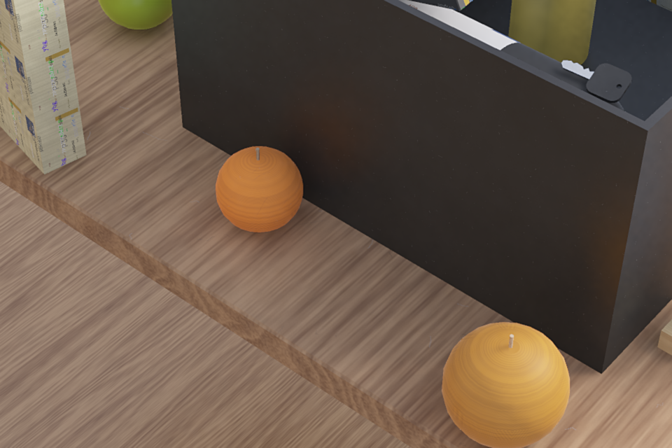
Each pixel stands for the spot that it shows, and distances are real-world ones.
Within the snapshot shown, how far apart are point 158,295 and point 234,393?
7.85 inches

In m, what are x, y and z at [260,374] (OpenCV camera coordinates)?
(-0.094, 0.189, 1.925)

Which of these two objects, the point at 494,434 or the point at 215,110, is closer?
the point at 494,434

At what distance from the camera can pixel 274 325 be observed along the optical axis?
1082mm

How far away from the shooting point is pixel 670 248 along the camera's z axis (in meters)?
1.040

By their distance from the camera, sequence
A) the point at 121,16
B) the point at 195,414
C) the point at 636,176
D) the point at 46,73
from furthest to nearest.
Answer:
the point at 195,414 > the point at 121,16 > the point at 46,73 > the point at 636,176

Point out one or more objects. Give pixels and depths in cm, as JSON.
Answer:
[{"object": "key", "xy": [603, 80], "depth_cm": 112.4}]

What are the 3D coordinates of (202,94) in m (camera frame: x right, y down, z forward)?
(-0.103, -0.100, 1.190)

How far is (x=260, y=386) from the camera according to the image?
191.2 centimetres

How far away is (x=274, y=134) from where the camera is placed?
1.154 metres

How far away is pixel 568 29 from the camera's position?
125.0 centimetres

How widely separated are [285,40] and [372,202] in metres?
0.135

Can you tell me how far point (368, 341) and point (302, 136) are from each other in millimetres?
165

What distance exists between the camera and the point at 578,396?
103.7 cm

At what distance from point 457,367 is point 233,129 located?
1.022ft

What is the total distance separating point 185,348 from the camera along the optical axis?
195.6cm

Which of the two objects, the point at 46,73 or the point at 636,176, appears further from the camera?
the point at 46,73

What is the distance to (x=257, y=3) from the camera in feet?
3.543
